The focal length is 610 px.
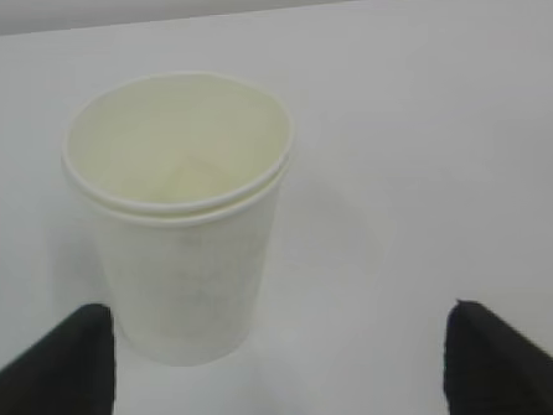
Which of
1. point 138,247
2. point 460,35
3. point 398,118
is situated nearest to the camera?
point 138,247

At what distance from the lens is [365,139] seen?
0.335m

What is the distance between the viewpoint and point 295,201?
0.955 ft

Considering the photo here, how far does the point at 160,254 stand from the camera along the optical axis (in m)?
0.174

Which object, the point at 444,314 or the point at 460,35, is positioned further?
the point at 460,35

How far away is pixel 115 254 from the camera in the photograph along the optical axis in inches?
7.20

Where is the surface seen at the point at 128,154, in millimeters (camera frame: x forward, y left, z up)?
(207, 51, 18)

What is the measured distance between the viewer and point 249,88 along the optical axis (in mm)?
210

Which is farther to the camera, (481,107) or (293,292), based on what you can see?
(481,107)

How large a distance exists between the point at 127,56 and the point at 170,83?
0.196 metres

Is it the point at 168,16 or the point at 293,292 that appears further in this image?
the point at 168,16

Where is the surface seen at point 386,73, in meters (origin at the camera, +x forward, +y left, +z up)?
(0.396, -0.072, 0.087)

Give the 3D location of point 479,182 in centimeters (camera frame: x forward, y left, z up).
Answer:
(31.2, -10.3, 1.3)

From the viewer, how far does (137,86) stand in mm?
204

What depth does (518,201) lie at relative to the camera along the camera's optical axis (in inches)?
11.92

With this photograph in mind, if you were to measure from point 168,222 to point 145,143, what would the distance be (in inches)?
2.35

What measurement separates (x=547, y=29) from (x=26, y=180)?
0.392m

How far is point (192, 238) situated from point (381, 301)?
104 mm

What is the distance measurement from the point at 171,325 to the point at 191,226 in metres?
0.050

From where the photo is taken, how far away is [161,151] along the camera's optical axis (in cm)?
22.0

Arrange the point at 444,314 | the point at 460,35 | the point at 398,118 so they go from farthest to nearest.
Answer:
the point at 460,35
the point at 398,118
the point at 444,314

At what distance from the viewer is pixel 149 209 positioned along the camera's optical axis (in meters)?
0.160

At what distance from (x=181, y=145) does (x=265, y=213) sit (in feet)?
0.175
